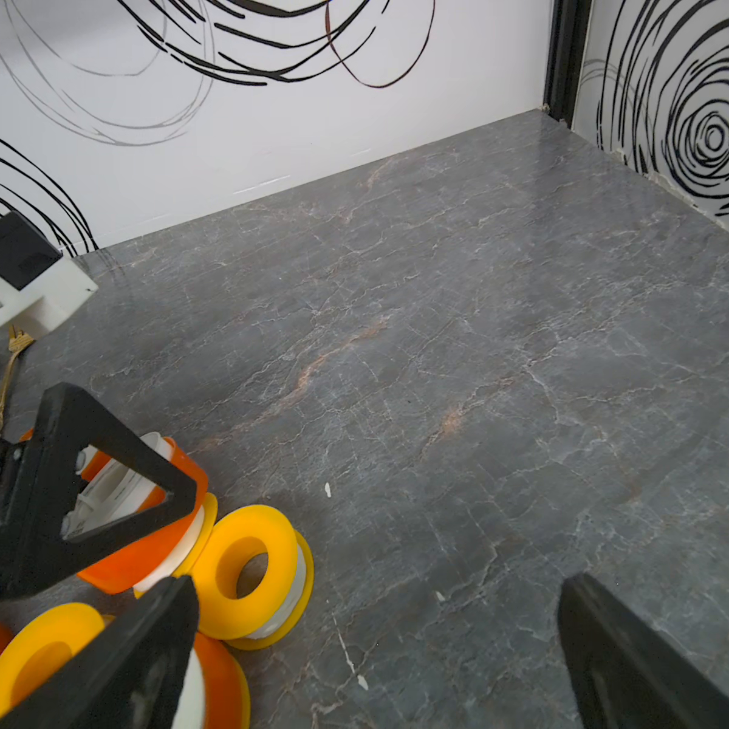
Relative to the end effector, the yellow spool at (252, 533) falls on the left.
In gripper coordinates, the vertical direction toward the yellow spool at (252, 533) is down.
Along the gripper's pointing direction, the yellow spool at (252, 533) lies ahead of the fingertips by 0.088 metres.
